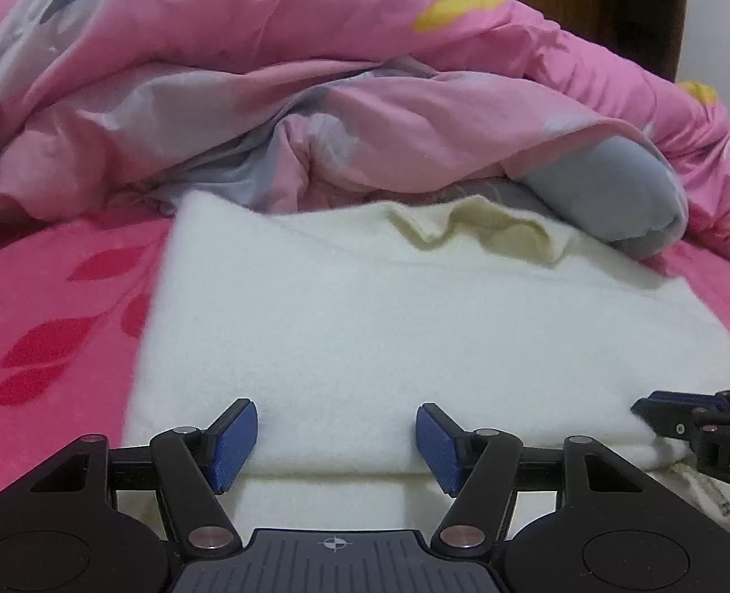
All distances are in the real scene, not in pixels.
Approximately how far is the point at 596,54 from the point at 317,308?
1.686ft

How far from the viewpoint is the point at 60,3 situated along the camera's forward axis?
8.03 inches

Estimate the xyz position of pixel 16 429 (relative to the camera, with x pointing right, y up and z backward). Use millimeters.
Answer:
(-152, -57, -134)

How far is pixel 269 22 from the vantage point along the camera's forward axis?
0.939 feet

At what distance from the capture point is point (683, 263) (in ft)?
1.469

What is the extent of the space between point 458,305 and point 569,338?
6.5cm

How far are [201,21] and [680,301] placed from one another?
460mm

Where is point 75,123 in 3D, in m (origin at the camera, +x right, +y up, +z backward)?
(-0.213, 0.134, -0.247)

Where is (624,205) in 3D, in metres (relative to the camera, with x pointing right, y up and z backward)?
(0.226, 0.080, -0.317)

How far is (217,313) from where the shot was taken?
183 millimetres

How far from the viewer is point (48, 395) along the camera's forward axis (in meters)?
0.157

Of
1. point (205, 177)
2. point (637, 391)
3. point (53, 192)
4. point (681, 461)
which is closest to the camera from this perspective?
point (681, 461)

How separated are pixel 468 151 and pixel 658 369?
0.211 metres

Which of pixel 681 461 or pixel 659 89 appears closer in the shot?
pixel 681 461

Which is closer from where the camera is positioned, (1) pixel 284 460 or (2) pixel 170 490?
(2) pixel 170 490

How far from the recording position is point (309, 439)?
143 mm

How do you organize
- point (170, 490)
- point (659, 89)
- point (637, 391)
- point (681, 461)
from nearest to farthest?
point (170, 490)
point (681, 461)
point (637, 391)
point (659, 89)

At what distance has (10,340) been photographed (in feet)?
0.590

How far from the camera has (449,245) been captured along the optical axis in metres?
0.326

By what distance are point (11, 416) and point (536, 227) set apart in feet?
1.215

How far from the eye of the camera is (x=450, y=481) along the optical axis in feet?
0.343

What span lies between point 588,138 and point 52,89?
42.5cm

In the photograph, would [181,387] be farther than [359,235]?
No
